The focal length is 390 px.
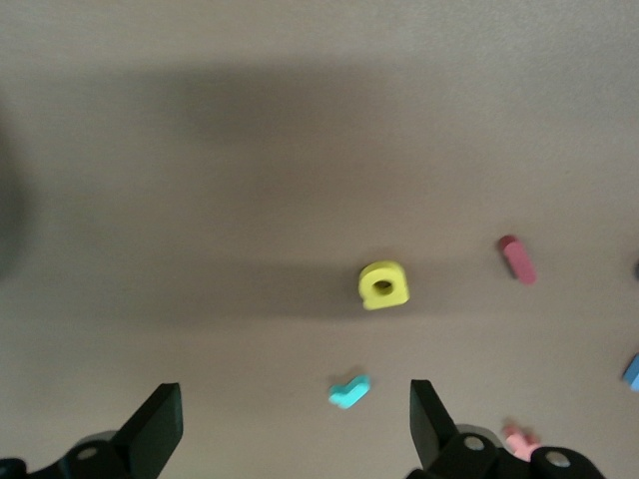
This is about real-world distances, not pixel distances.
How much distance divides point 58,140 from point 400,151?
0.168m

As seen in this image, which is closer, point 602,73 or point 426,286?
point 602,73

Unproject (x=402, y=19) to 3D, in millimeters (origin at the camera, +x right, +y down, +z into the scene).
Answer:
(33, -92, 157)

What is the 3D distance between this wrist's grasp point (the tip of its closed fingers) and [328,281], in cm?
6.9

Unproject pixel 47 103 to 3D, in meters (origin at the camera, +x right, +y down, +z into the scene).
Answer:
(-0.130, -0.067, 0.182)

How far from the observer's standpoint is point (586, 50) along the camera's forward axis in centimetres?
15.8

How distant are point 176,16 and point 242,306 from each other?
0.493 feet

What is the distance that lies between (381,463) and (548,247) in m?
0.199

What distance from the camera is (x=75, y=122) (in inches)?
7.29

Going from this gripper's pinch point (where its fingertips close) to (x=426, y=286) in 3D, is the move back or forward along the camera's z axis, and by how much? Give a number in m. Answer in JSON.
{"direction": "forward", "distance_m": 0.051}

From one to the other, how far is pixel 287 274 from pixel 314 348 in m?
0.055

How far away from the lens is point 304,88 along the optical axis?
172 mm

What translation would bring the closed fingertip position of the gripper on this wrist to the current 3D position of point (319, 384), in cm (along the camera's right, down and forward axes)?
(0.8, 3.1, 9.1)

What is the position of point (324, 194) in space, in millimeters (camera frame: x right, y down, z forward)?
(1, -25, 194)

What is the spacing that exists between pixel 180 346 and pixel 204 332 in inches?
0.86

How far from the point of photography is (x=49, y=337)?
0.823 feet

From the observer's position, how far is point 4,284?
0.233 m

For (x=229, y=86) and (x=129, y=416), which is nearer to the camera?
(x=229, y=86)

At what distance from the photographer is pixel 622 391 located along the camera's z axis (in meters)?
0.241

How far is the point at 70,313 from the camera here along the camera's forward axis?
0.240 meters

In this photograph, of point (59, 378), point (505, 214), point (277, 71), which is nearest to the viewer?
point (277, 71)

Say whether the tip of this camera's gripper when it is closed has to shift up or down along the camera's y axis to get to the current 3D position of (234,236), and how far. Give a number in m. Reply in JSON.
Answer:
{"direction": "up", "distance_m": 0.066}

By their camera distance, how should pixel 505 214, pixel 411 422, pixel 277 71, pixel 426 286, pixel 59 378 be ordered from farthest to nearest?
pixel 59 378 → pixel 426 286 → pixel 505 214 → pixel 277 71 → pixel 411 422

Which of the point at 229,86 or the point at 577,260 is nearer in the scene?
the point at 229,86

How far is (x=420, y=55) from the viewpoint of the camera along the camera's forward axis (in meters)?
0.163

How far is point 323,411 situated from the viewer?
0.267 m
